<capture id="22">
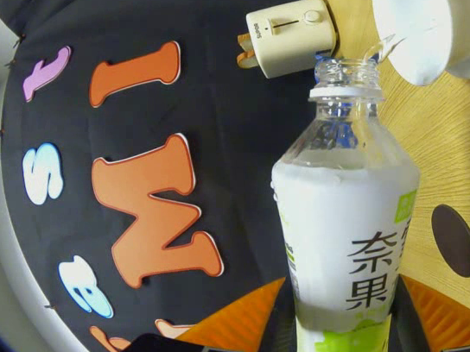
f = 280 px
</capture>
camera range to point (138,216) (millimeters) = 667
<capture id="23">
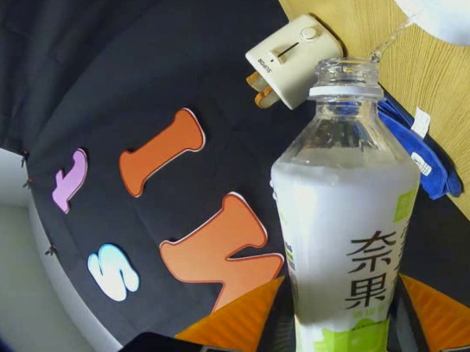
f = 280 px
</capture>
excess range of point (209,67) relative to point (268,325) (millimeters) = 556
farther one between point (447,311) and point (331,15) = point (331,15)
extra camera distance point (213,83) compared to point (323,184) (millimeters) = 591
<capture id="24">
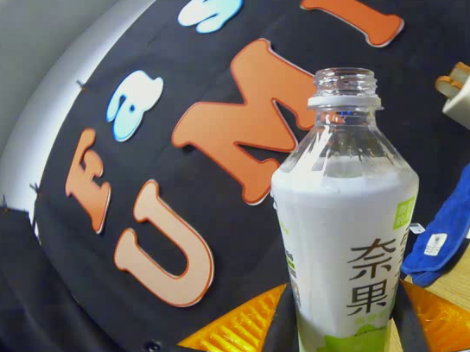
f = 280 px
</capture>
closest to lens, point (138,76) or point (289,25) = point (289,25)
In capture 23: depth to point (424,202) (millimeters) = 490
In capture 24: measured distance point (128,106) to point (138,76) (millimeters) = 122
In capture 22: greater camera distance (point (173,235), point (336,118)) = point (173,235)
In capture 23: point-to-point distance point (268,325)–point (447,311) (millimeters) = 73
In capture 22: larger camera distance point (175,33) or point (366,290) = point (175,33)
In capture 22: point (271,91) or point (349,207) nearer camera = point (349,207)
